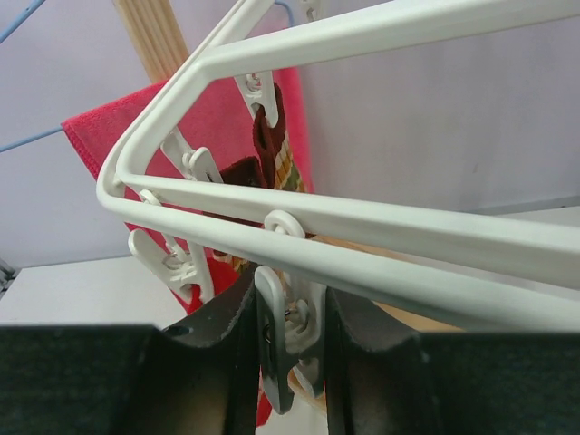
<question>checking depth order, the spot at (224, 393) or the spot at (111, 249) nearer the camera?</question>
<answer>the spot at (224, 393)</answer>
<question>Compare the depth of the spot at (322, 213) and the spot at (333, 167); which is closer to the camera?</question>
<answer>the spot at (322, 213)</answer>
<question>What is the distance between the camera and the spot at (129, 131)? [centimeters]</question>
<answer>15.9 centimetres</answer>
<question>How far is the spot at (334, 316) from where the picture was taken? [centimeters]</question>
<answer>9.0 centimetres</answer>
